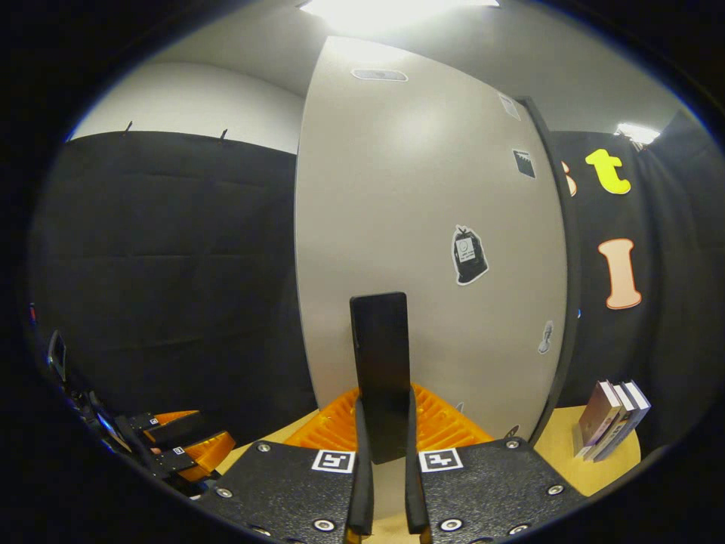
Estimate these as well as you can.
Do you think the spot at pixel (445, 441) or the spot at pixel (360, 320) is closer to the camera?

I'd say the spot at pixel (445, 441).

Depth ordering question: the spot at pixel (268, 355) in front of the spot at pixel (464, 214) relative to the camera? Yes or no?

no

When you look at this photo, can you tell me which of the two, the spot at pixel (427, 360) or the spot at pixel (369, 326), is positioned farther away from the camera that took it?

The spot at pixel (427, 360) is the farther one.

